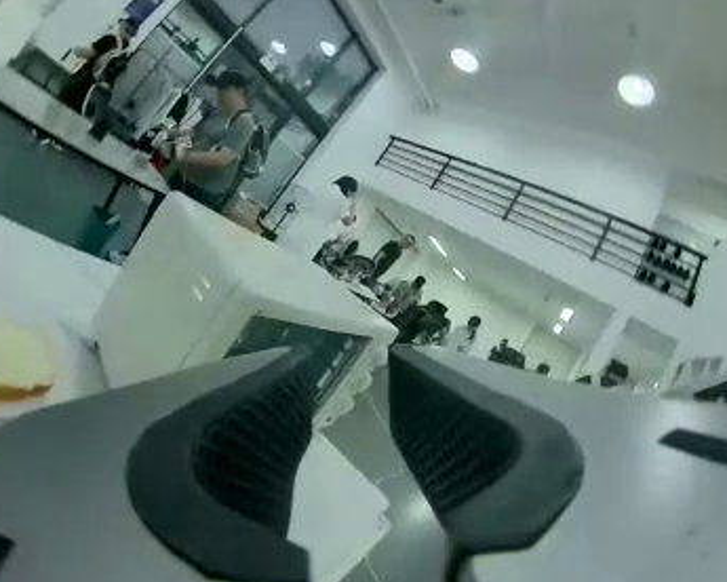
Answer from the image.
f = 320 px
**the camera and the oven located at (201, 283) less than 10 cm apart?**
No.

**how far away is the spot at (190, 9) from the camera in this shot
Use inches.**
~99.7 in.

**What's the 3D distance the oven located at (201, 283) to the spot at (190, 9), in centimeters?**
~442.0 cm.

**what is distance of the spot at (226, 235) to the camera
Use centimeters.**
~39.0 cm.

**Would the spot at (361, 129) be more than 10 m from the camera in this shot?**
No.

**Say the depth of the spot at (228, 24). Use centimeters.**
~295.9 cm.

